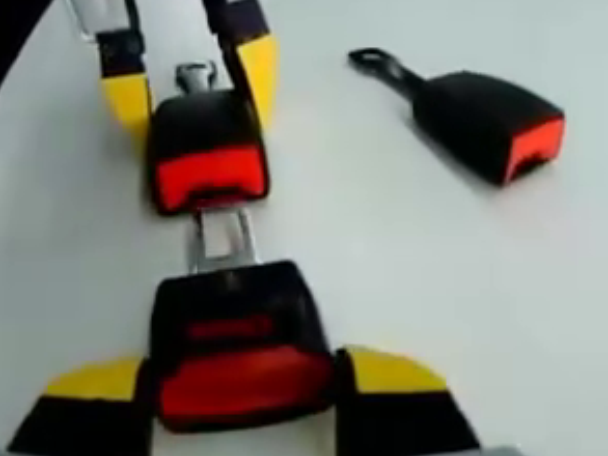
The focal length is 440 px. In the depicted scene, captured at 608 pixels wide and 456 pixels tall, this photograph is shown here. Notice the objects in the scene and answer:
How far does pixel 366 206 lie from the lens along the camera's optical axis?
187mm

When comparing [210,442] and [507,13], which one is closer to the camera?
[210,442]

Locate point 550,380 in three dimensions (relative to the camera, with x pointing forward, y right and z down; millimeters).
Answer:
(125, 84, 53)

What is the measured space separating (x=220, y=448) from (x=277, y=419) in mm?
19

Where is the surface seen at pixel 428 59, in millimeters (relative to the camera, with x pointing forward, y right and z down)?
(295, 95, -119)

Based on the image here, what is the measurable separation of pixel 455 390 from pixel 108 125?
0.230 meters

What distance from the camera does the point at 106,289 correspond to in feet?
0.506

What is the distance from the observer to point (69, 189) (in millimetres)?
197

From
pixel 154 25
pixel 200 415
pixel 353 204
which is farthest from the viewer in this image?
pixel 154 25

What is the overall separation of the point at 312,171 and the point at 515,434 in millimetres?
143

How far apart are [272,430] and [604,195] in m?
0.189

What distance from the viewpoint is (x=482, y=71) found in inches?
11.11

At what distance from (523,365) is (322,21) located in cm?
32.6

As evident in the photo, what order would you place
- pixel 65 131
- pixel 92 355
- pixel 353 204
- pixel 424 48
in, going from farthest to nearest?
pixel 424 48 > pixel 65 131 > pixel 353 204 > pixel 92 355

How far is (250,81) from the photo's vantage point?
0.693ft

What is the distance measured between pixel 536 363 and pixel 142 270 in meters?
0.149

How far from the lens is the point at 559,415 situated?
0.379 feet

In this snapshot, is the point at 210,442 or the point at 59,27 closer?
the point at 210,442

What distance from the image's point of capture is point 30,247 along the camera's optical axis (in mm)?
168

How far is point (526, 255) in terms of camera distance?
0.537 ft

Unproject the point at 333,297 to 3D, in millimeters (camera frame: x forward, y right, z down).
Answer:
(154, 11, 25)

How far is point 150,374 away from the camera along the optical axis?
0.342ft

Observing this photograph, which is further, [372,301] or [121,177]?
[121,177]
